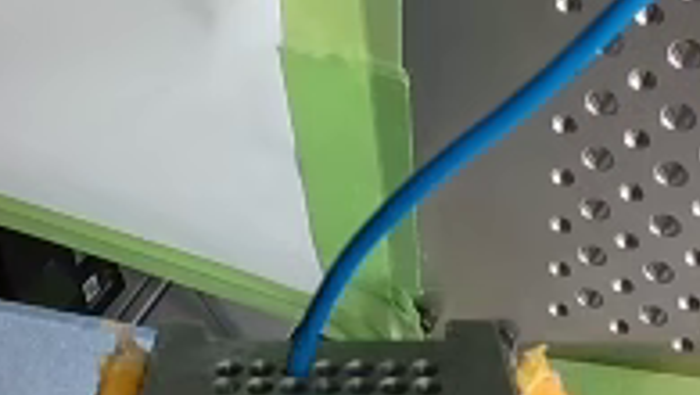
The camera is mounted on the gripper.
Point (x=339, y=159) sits 36 centimeters from the camera.
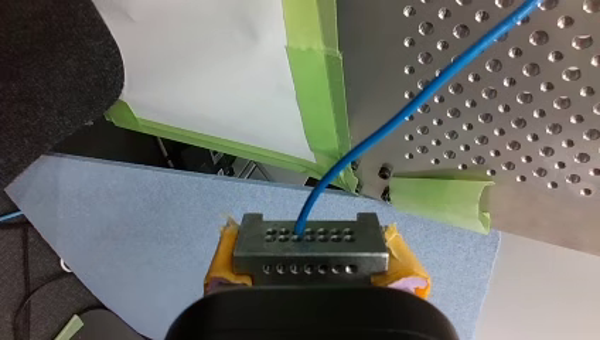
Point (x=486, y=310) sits 47 centimeters from the camera.
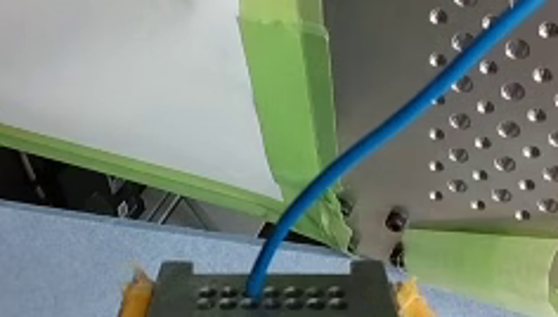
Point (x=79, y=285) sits 50 centimeters from the camera.
